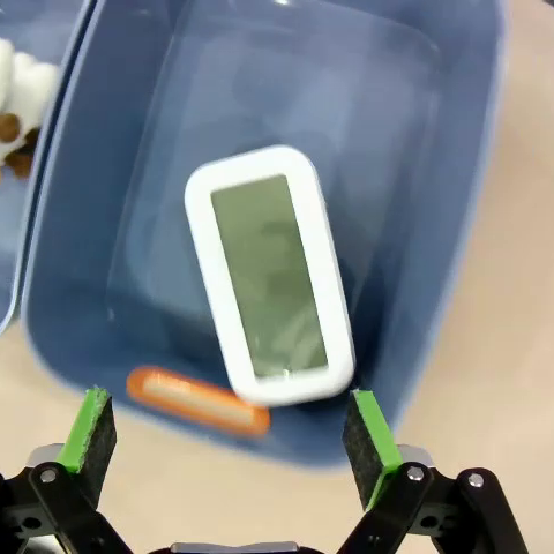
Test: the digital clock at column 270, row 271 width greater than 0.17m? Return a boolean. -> false
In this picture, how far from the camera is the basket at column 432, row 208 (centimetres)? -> 20.6cm
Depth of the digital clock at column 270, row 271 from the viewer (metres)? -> 0.214m
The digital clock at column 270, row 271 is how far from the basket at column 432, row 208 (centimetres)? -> 9.7cm
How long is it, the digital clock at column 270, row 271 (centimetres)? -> 13.7cm
